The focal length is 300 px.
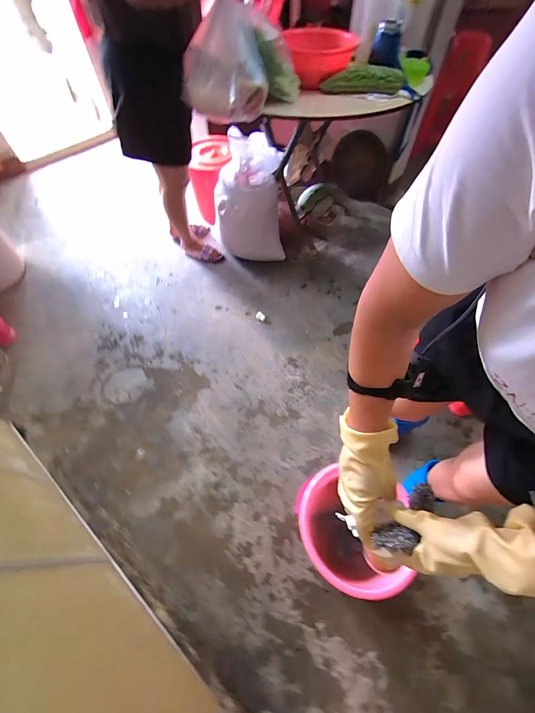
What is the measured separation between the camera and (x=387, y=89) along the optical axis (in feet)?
3.297

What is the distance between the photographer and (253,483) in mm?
1067

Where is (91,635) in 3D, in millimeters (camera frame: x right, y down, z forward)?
(-332, 526, 572)

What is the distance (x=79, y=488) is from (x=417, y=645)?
1.147 metres

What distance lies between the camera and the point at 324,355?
1.359m

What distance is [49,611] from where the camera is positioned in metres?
0.519

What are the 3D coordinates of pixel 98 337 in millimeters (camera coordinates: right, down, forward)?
(-829, -95, 1476)

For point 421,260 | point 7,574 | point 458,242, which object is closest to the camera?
point 458,242

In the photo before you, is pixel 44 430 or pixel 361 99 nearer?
pixel 361 99

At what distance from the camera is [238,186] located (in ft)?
4.313

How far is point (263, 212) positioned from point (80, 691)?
1.593m

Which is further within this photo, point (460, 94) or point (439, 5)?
point (460, 94)

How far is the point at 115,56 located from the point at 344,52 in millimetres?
790

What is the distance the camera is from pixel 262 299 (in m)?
1.562

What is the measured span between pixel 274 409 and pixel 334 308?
0.641 metres

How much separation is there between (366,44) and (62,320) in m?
1.707

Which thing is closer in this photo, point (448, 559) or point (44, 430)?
point (448, 559)

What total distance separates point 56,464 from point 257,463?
2.384 ft

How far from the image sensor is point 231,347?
1.380 meters

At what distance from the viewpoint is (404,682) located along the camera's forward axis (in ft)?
2.615

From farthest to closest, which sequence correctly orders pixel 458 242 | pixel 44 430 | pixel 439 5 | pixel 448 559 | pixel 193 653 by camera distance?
pixel 439 5 > pixel 44 430 > pixel 193 653 > pixel 448 559 > pixel 458 242

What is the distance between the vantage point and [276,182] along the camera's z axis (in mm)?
1458

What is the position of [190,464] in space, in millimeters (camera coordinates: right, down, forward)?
(-282, 396, 1100)
